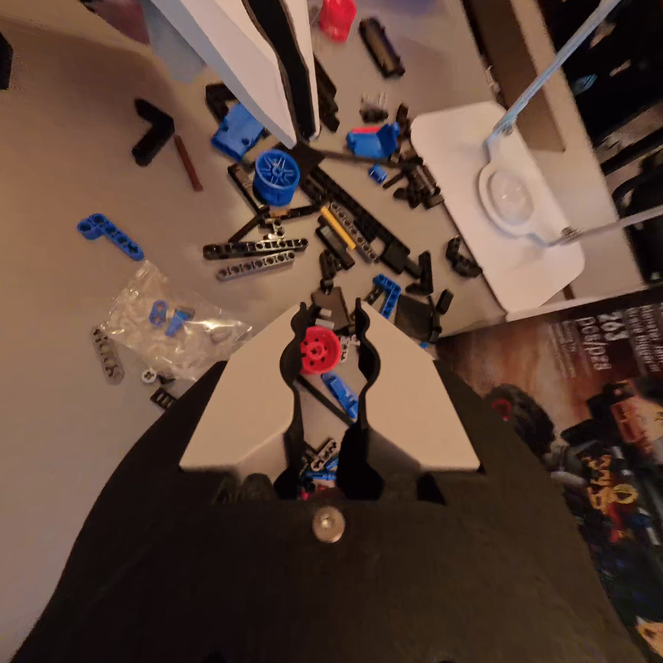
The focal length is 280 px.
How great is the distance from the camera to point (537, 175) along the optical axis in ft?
1.07

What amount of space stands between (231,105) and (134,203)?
107 mm

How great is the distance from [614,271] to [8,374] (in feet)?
1.89

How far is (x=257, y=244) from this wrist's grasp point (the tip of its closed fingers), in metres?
0.08

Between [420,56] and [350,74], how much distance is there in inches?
4.18

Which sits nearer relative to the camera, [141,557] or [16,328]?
[141,557]

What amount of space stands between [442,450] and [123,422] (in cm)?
16.5

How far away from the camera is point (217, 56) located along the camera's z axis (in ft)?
0.32

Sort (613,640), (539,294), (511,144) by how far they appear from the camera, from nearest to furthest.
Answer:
(613,640) < (539,294) < (511,144)

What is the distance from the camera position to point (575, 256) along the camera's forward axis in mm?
326

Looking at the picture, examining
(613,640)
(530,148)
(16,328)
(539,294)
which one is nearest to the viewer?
(613,640)

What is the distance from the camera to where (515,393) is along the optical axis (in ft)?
0.58

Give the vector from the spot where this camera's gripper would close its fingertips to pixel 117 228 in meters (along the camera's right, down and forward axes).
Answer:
(-0.129, -0.047, 0.015)

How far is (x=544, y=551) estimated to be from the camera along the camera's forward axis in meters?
0.05

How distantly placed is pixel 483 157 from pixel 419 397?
0.33 metres

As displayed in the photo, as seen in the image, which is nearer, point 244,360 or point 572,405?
point 244,360

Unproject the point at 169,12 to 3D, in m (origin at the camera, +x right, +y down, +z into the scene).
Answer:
(-0.053, -0.104, 0.091)

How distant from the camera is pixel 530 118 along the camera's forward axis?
35.7 cm

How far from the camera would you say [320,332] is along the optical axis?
7.22 inches

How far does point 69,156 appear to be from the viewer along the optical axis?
0.17 metres

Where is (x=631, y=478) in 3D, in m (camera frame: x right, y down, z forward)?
(0.141, 0.069, 0.131)

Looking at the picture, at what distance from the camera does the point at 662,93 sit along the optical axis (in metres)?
1.23

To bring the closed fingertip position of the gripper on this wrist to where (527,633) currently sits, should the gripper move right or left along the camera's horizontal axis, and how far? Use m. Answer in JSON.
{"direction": "right", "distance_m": 0.026}

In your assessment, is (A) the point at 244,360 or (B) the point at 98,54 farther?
(B) the point at 98,54

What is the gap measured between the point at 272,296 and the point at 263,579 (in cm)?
16.7

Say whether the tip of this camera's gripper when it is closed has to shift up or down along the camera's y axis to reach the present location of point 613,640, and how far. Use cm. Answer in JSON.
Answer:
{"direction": "down", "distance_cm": 6.0}

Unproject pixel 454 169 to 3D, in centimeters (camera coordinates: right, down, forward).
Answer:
(12.5, -16.4, 28.1)
